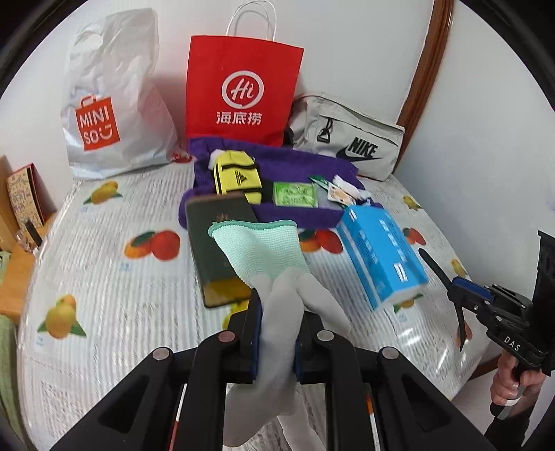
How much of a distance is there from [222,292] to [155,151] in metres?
0.319

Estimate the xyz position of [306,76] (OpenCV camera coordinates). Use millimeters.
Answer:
(89, -446, 448)

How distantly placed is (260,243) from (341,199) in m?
0.278

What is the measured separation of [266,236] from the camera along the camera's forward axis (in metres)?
0.157

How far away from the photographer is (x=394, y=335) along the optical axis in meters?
0.239

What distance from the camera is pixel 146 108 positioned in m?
0.262

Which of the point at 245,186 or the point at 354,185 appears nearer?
the point at 245,186

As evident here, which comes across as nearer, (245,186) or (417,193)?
(245,186)

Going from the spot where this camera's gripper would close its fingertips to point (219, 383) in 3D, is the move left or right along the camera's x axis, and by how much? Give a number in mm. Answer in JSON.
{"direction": "left", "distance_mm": 17}

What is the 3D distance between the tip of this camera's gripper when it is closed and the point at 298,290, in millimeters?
27

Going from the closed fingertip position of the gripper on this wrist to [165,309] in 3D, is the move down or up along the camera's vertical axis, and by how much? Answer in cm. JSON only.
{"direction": "down", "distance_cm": 4.2}

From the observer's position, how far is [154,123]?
11.95 inches

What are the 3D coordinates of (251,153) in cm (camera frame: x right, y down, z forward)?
(-4.8, -18.8, 43.1)

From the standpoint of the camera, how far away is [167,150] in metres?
0.368

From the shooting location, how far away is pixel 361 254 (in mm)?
291

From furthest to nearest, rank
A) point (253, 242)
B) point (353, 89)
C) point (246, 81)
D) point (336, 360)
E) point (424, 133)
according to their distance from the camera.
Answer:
1. point (424, 133)
2. point (353, 89)
3. point (246, 81)
4. point (253, 242)
5. point (336, 360)

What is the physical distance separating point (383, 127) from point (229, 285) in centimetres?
56.7

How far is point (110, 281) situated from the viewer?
0.680 feet

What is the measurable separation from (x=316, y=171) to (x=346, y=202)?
0.135 metres

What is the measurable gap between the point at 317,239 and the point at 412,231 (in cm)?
26.4

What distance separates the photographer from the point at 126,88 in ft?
0.679

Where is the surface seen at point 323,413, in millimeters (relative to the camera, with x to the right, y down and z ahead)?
(51, 180, 164)

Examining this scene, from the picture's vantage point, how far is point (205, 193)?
30.3cm

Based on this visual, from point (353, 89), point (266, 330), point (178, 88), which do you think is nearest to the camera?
point (266, 330)

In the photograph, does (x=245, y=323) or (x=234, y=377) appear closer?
(x=234, y=377)

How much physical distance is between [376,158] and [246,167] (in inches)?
14.69

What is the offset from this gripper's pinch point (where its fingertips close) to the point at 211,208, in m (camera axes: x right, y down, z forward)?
(-0.073, -0.073, 0.108)
